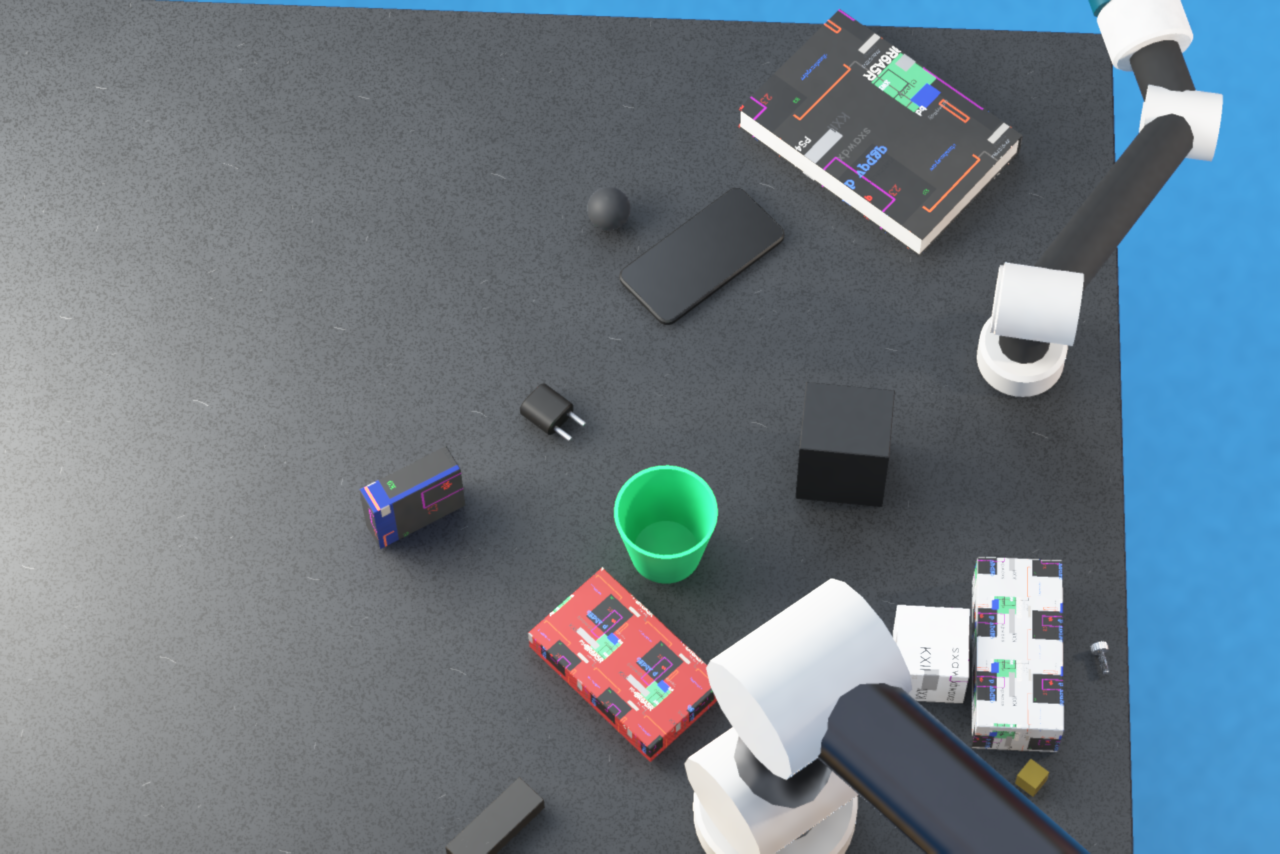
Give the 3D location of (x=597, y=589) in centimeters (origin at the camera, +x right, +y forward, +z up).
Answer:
(-3.6, 267.1, -13.9)

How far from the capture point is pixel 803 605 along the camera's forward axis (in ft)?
7.52

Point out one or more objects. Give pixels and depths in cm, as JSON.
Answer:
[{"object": "cup", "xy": [665, 521], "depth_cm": 272.9}, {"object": "cube", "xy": [1032, 777], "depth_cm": 260.1}]

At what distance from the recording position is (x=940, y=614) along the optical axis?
103.49 inches

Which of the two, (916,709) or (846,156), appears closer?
(916,709)

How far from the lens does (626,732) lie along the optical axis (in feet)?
8.61

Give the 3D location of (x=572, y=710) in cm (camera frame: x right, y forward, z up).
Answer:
(-5.7, 265.2, -24.0)

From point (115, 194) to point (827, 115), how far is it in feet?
2.17

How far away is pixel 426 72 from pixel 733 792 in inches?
32.96

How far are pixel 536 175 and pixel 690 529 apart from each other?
0.39 metres

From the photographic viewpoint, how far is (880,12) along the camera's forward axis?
3800 mm

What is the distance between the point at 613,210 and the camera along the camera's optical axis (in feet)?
9.31

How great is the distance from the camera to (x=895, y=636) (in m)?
2.64

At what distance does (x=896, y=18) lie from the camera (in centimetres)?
379.6

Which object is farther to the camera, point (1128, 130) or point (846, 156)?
point (1128, 130)

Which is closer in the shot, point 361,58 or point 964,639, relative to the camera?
point 964,639

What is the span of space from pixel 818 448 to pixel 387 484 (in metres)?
0.37

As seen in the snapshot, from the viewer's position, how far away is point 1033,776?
2.60 meters
